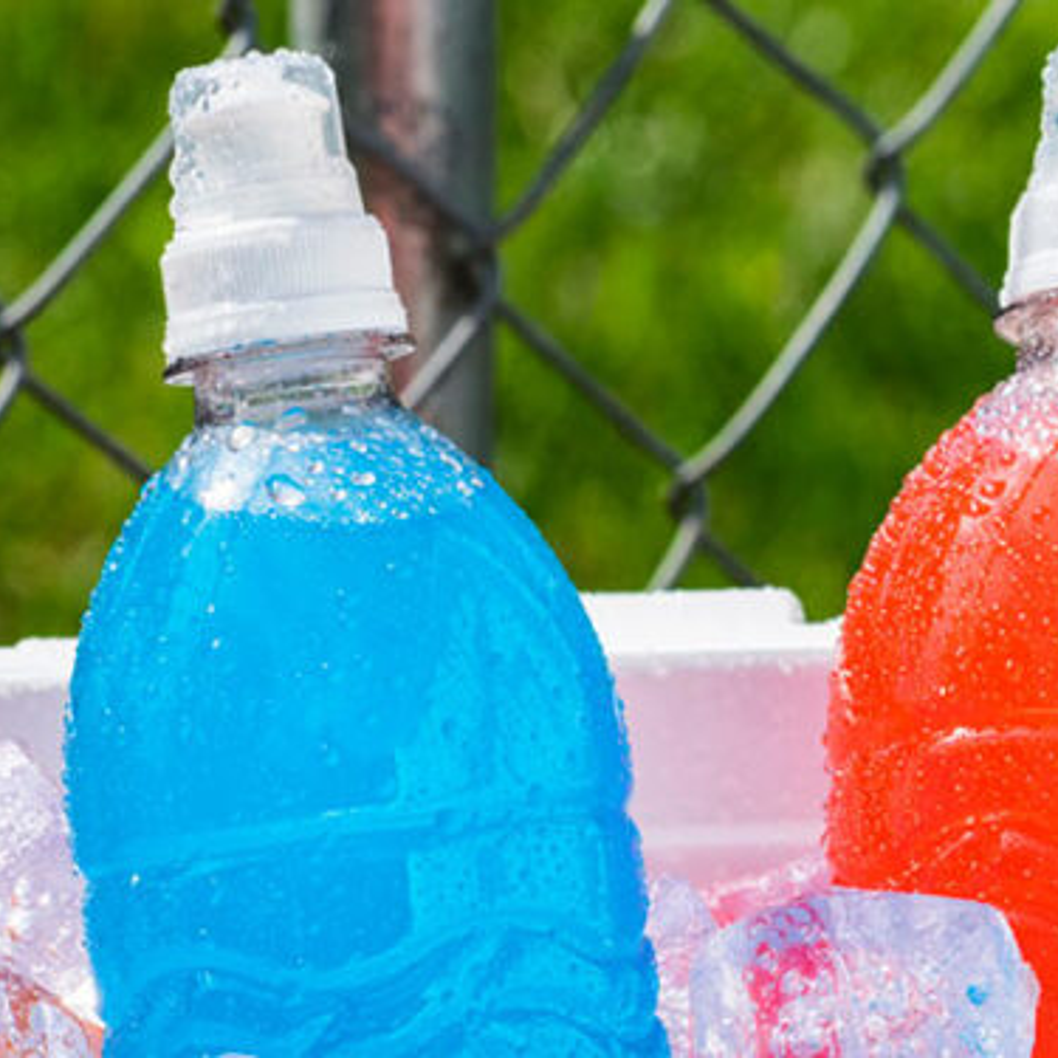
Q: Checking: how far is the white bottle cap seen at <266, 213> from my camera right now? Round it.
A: 63 cm
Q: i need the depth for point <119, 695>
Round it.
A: 65 cm
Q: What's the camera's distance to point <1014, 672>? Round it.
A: 67 cm
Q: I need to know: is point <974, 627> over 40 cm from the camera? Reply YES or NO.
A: YES
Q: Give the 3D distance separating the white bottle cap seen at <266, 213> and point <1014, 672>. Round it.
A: 15 cm
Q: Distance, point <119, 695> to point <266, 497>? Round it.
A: 4 cm
